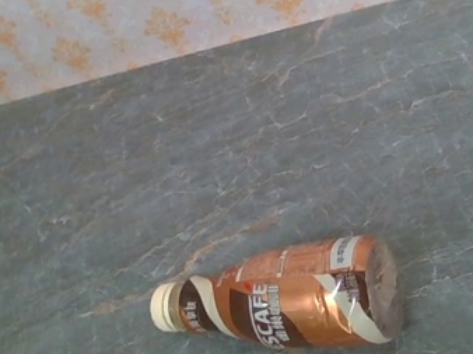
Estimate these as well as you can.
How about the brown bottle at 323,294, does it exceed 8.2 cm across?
no
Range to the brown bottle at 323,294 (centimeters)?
29.4 cm
